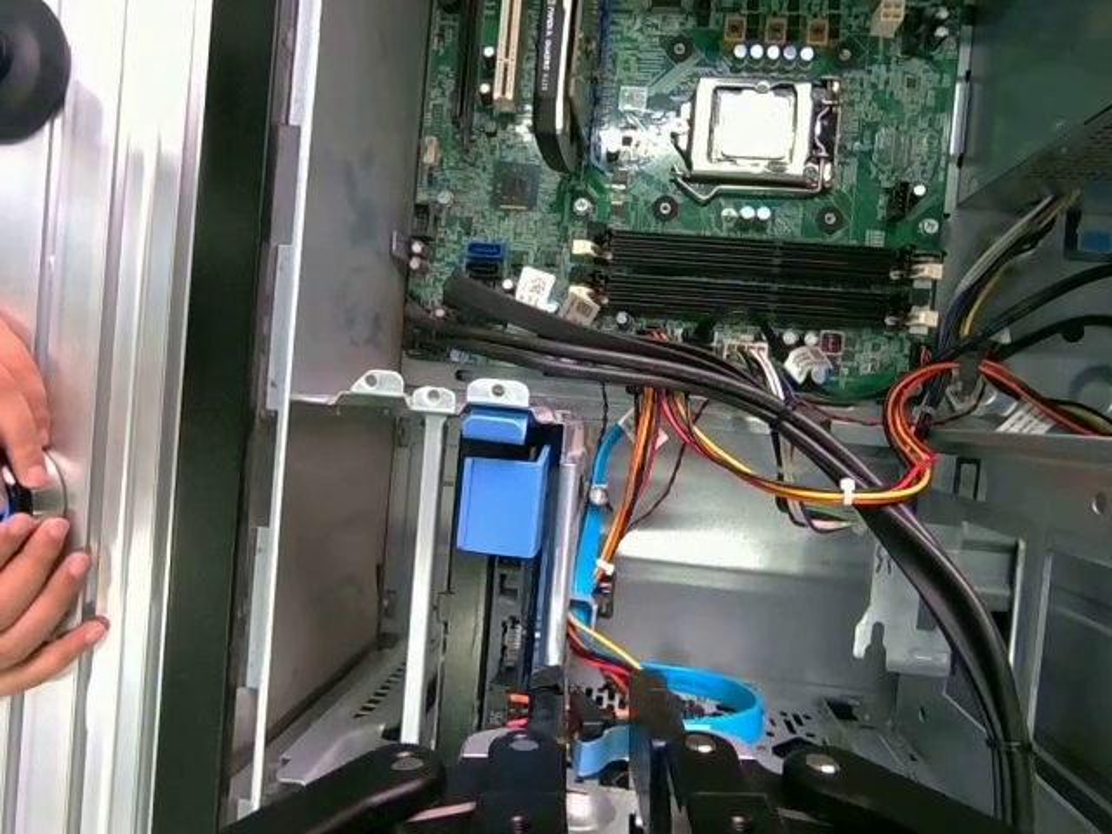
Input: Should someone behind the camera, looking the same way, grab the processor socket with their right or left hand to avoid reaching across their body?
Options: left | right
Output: right
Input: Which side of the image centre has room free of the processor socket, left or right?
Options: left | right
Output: left
